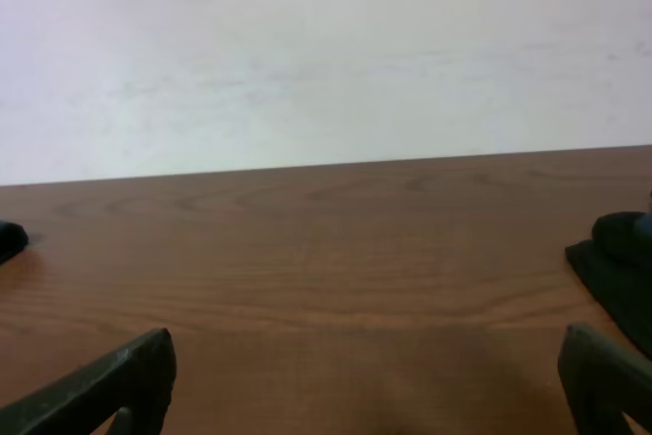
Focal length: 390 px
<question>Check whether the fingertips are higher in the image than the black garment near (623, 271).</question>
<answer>no</answer>
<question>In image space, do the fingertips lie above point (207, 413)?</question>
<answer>yes</answer>
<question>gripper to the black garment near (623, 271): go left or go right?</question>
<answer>right</answer>
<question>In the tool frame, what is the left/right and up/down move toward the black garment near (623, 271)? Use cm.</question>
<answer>right 22.1 cm; down 11.0 cm</answer>
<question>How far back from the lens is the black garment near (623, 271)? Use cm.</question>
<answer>33.2 cm</answer>
